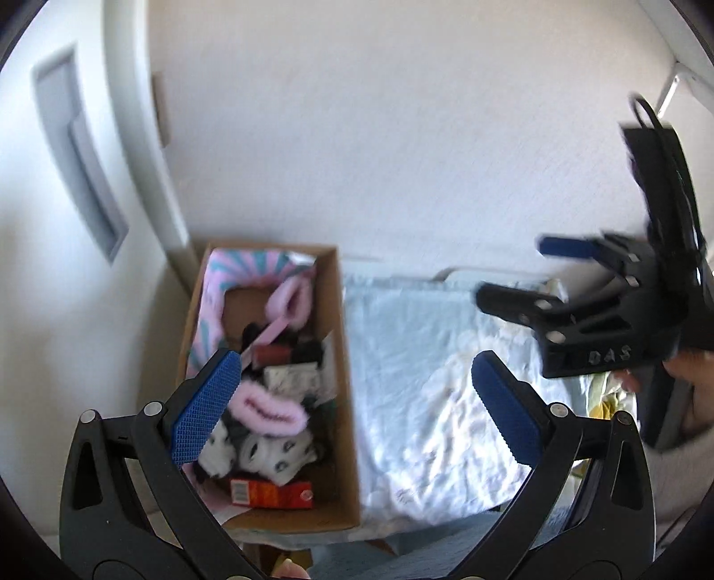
In this picture, how far from the camera is point 214,238? A rough figure will do.
roughly 36 centimeters
From where the camera sits, does point 185,73 lie nearer than the pale cloth @ 415,379?
yep
How far is point 556,118 from where the picture was taken? A rough figure will do.
roughly 21 centimeters
Please tell me the depth of point 156,191 as seen from the camera. A rough figure will do.
roughly 25 centimeters
